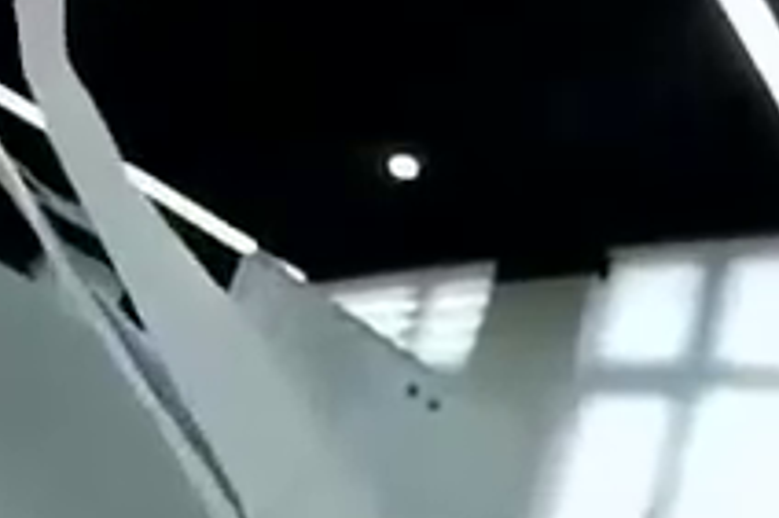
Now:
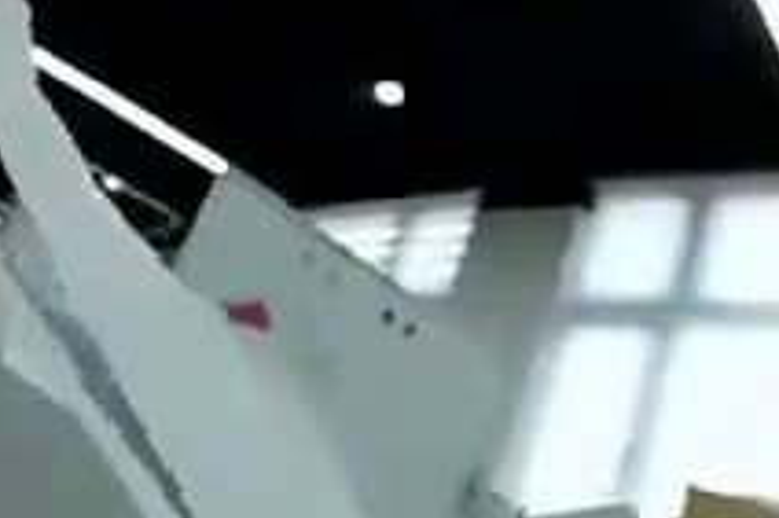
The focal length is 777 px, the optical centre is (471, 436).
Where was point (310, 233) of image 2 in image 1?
[330, 307]
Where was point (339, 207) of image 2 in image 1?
[358, 280]
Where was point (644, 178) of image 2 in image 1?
[658, 244]
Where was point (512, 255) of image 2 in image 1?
[530, 325]
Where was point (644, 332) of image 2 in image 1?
[664, 397]
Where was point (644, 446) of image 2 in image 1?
[665, 511]
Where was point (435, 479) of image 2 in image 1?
out of view
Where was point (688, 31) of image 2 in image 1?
[695, 98]
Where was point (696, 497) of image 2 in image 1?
out of view
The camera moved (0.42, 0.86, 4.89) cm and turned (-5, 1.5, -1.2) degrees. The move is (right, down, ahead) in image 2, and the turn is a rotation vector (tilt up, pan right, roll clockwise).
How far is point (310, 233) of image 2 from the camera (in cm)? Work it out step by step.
In image 1: (330, 307)
Lens distortion: too large to triangulate
Depth by eye: about 137.3 cm
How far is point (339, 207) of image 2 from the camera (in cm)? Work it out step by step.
In image 1: (358, 280)
Lens distortion: too large to triangulate
Depth by eye: about 486.1 cm
